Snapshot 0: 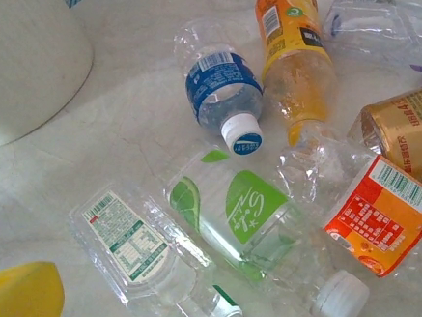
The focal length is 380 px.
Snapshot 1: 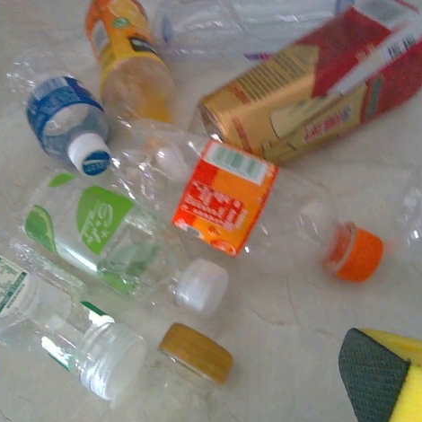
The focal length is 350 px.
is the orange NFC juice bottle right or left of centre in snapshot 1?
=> left
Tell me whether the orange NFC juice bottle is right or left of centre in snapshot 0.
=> right
